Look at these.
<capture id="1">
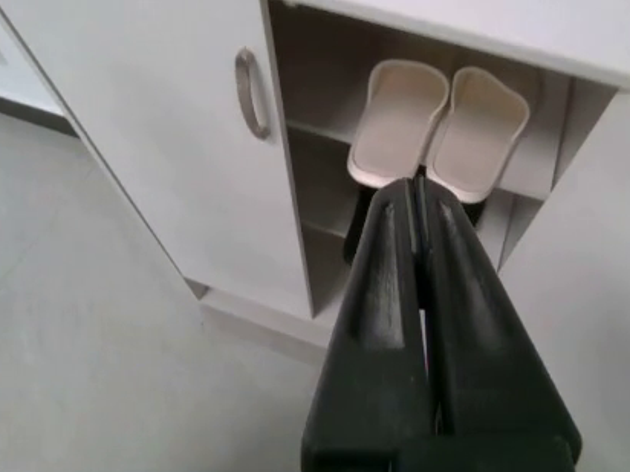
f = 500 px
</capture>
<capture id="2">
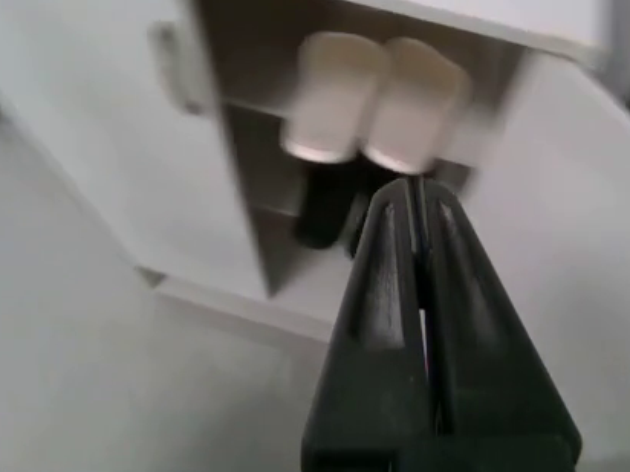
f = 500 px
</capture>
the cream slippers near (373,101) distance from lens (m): 0.6
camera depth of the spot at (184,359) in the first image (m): 1.1
